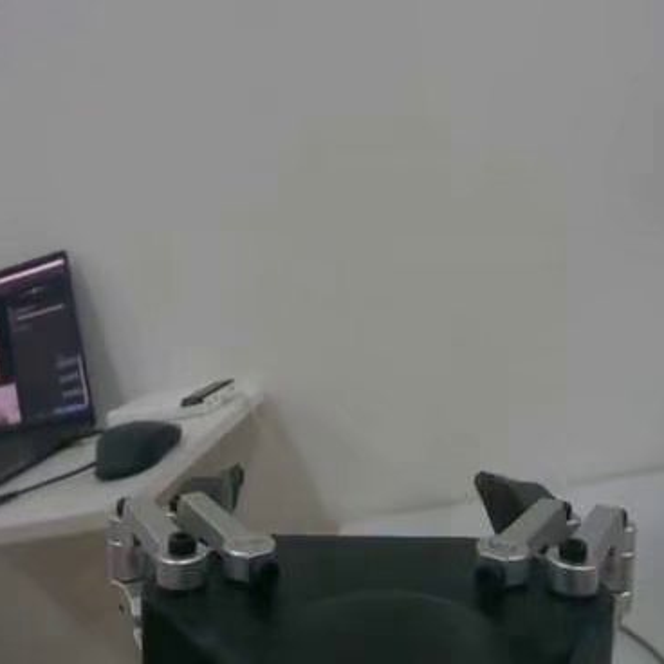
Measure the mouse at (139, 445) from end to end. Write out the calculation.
Actual span ≈ 8.8 cm
Opposite edges: (96, 460), (182, 431)
Apparent span = √((182 − 96)² + (460 − 431)²) = 91 px
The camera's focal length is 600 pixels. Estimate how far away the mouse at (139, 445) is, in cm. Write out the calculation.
Distance from the camera = focal length × actual span / apparent span = 600 × 8.8 / 91 = 58.0 cm
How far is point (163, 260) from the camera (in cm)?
82.4
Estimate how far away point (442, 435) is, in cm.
76.6
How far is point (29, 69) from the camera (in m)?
0.831
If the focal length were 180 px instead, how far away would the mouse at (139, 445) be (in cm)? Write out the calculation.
Distance from the camera = focal length × actual span / apparent span = 180 × 8.8 / 91 = 17.4 cm
